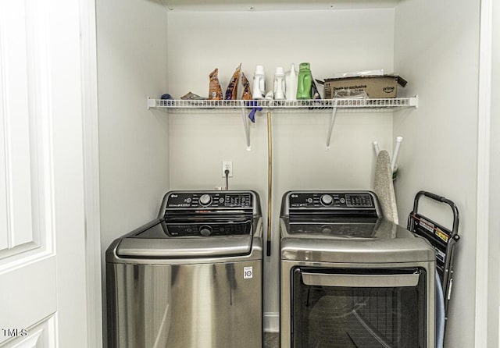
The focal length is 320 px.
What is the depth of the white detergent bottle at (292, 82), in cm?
181.2
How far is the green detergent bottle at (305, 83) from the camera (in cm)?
175.5
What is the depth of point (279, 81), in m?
1.79
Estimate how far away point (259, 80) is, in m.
1.80
